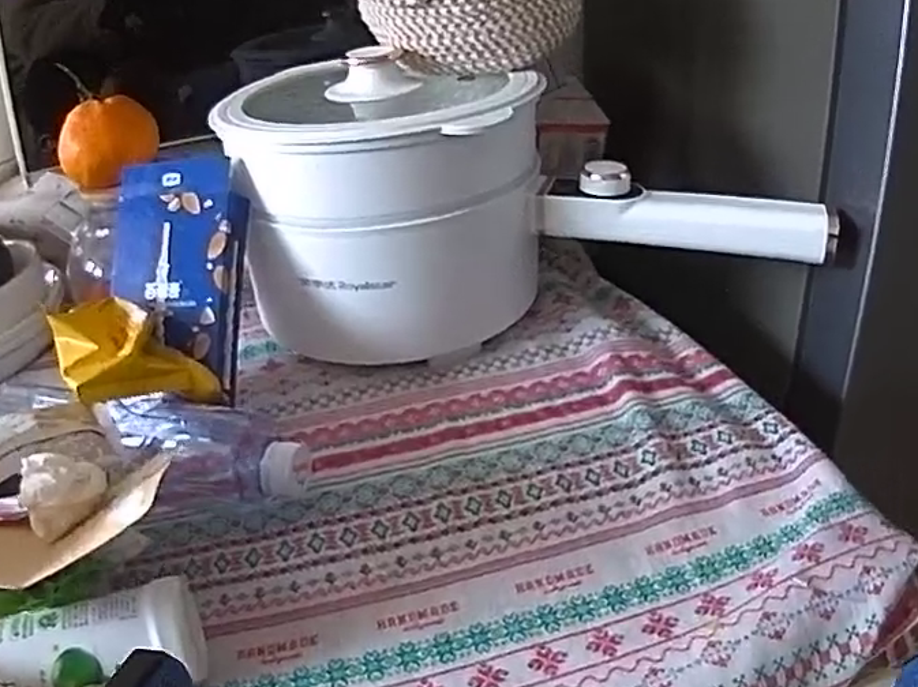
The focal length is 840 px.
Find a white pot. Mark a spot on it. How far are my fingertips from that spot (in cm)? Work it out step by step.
Where the fingertips would meet: at (554, 647), depth ≈ 12.9 cm
White pot: at (386, 186), depth ≈ 48.7 cm
Ahead = object depth - fingertip depth = 48.7 - 12.9 = 35.8 cm
Right of the fingertips ≈ -9.8 cm
Down from the fingertips ≈ -17.5 cm
Total distance = √(ahead² + right² + down²) = √(35.8² + (-9.8)² + (-17.5)²) = 41.0 cm
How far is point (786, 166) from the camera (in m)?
0.62
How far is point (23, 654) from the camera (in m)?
0.31
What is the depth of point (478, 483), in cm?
48.4
